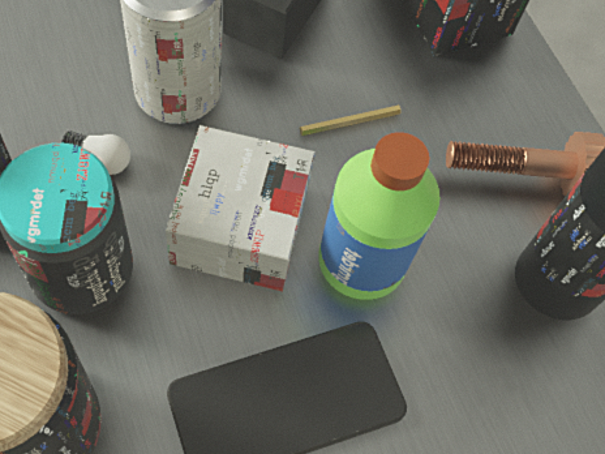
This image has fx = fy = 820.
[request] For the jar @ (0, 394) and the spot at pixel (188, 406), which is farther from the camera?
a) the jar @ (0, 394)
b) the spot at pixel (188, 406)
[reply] b)
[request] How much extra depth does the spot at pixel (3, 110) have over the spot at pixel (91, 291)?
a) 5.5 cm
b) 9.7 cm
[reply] b)
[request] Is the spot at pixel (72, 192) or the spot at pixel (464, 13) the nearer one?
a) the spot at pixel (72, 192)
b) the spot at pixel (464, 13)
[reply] a)
